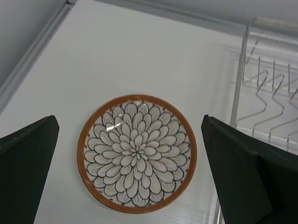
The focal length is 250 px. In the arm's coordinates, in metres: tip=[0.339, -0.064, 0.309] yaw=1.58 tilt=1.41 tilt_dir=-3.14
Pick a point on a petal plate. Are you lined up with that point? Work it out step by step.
Petal plate: pixel (136, 153)
Where the gripper would land if lowered vertically: (130, 195)
Error right in the image: about 0.010 m
Error up in the image: about 0.072 m
Image right, in the arm's axes = (cos(yaw), sin(yaw)) = (cos(1.58), sin(1.58)) = (-0.009, 1.000)
Image up, in the arm's axes = (-sin(yaw), cos(yaw)) = (-1.000, -0.009)
Move = error right * image right + error up * image up = 0.010 * (-0.009, 1.000) + 0.072 * (-1.000, -0.009) = (-0.072, 0.009) m
New position = tip + move = (0.339, -0.064) + (-0.072, 0.009) = (0.267, -0.055) m
Distance to move = sqrt((-0.072)^2 + 0.009^2) = 0.073 m
Lined up (within 0.02 m)? 0.073 >= 0.02, so no
